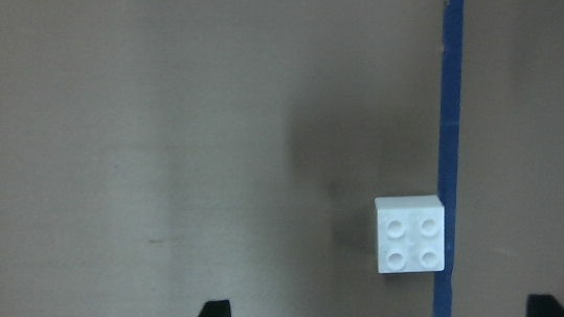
Hey, how wide's the white block? (Unit: cm) No need to be exact.
3 cm

Camera-to-white block range? (Unit: cm) No need to be exact.
23 cm

